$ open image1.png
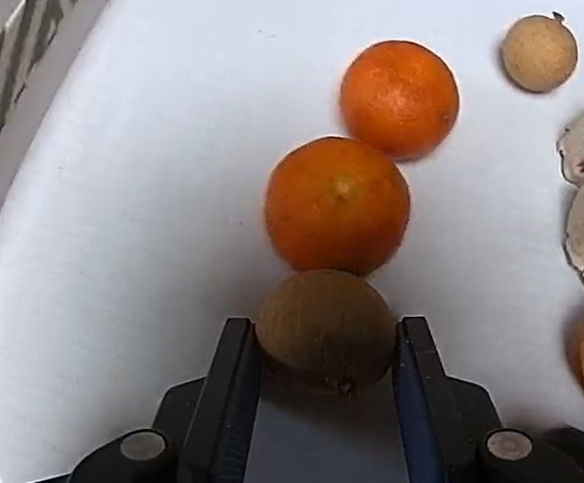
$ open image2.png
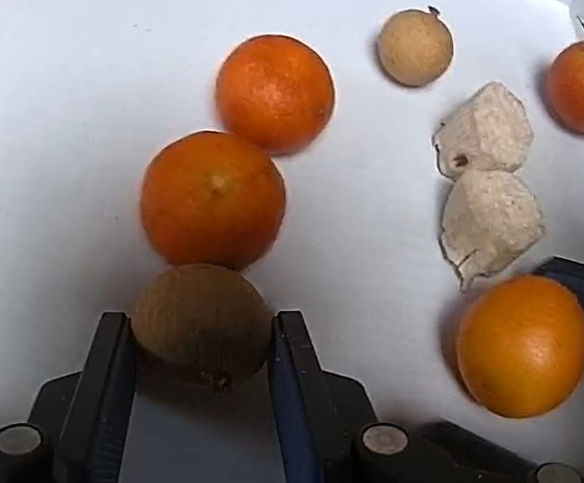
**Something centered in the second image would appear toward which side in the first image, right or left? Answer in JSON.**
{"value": "right"}

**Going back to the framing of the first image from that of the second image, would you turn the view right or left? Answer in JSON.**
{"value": "left"}

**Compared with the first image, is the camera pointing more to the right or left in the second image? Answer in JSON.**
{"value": "right"}

